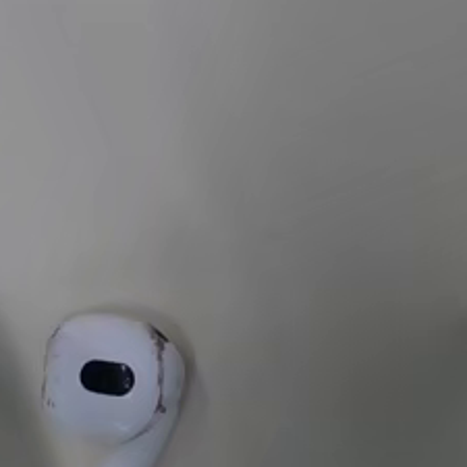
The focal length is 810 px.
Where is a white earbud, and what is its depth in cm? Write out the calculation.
Pixel: (113, 391)
Edges: (59, 427), (173, 427)
Size in pixels = 173 - 59 = 114 px
True size: about 1.4 cm
Depth = focal length * true size / size in pixels = 810 * 1.4 / 114 = 9.9 cm
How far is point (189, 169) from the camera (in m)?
0.094
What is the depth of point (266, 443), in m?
0.100
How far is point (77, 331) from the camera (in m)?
0.096
